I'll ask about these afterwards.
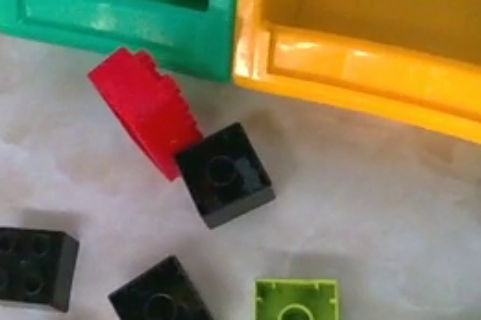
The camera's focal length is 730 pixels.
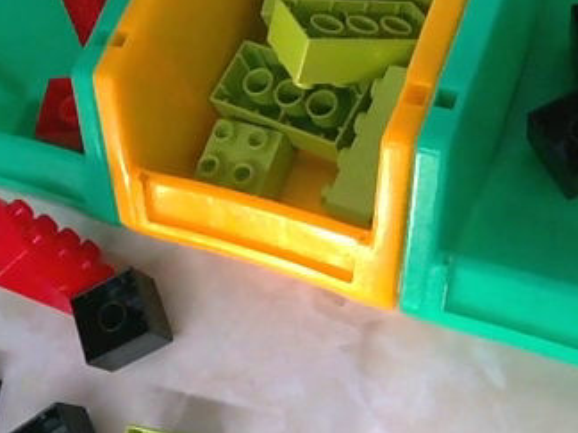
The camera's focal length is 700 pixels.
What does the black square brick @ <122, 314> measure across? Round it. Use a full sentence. In reality, the black square brick @ <122, 314> is 0.04 metres wide.
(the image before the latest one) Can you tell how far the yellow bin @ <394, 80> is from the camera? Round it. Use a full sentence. The yellow bin @ <394, 80> has a depth from the camera of 0.28 metres.
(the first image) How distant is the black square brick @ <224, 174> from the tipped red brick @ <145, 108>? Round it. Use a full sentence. Measured point to point, the tipped red brick @ <145, 108> and the black square brick @ <224, 174> are 0.05 metres apart.
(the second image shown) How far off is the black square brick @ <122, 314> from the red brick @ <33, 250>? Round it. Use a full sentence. The distance of the red brick @ <33, 250> from the black square brick @ <122, 314> is about 0.04 metres.
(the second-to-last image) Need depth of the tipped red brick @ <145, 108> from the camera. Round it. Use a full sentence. The camera sees the tipped red brick @ <145, 108> at a depth of 0.27 metres.
